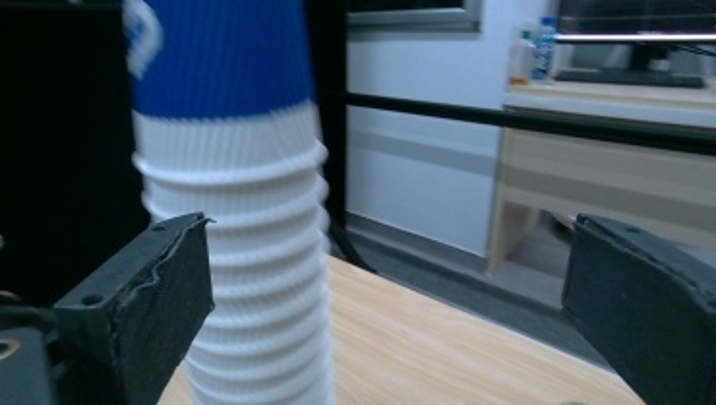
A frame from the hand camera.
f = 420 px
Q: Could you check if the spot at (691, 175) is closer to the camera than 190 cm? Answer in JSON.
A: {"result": true}
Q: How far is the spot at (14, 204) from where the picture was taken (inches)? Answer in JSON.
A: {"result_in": 43.1}
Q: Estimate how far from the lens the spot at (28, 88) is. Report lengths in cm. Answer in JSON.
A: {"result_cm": 104.4}
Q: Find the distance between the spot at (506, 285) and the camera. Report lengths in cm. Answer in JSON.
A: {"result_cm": 166.1}
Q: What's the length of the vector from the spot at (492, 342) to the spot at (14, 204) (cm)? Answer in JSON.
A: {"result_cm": 124.1}
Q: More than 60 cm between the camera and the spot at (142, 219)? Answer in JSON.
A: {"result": true}
